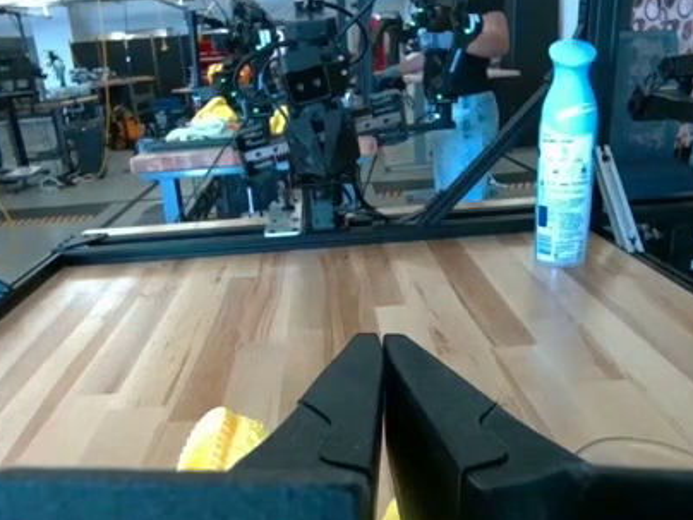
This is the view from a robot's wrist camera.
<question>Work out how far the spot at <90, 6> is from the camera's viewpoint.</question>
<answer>roughly 4.468 m</answer>
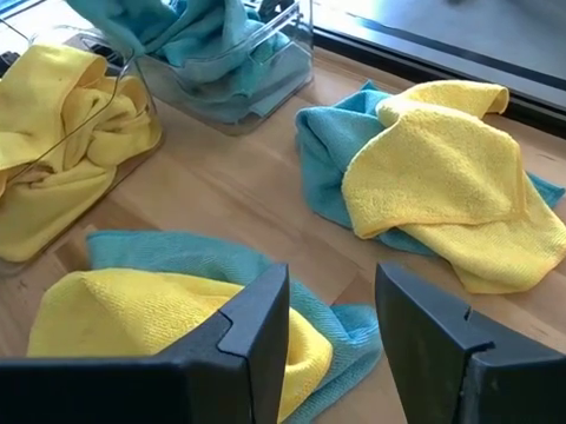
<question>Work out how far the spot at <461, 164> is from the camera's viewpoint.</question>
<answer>roughly 0.289 m</answer>
